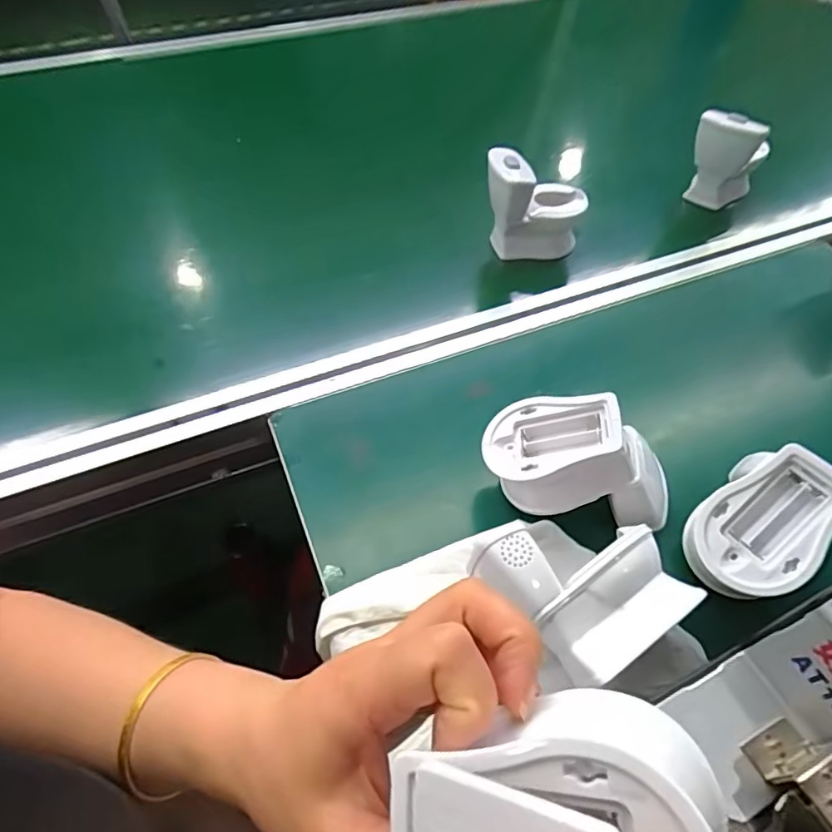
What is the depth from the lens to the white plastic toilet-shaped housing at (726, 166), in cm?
61.6
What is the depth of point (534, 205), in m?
0.535
